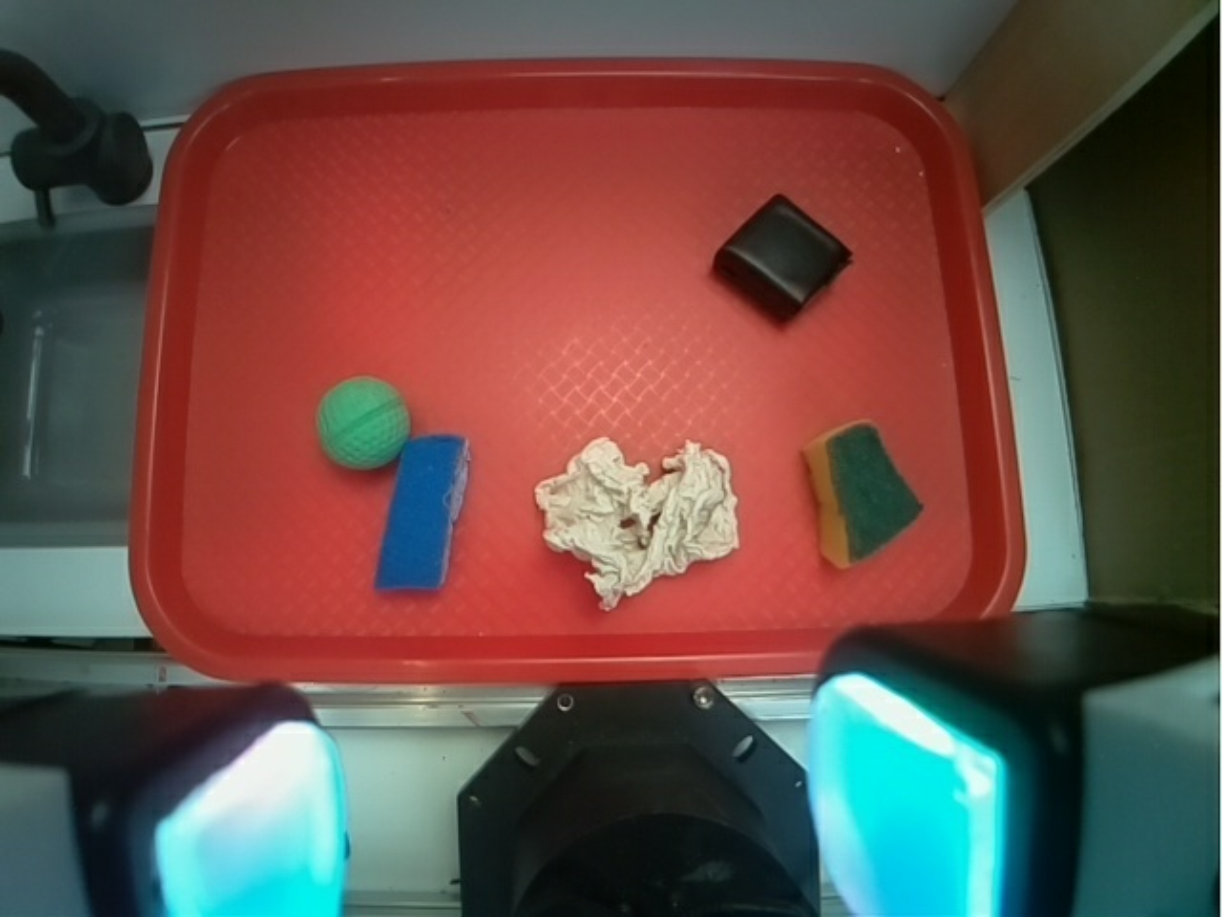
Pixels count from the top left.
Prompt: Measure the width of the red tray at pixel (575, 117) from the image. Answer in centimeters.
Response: 41

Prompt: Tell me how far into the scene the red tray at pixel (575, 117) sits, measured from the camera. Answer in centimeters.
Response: 31

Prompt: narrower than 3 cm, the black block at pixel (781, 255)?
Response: No

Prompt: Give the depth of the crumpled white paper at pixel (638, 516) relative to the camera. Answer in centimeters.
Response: 27

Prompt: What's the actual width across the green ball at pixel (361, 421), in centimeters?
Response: 4

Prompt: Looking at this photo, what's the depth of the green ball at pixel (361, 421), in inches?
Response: 10

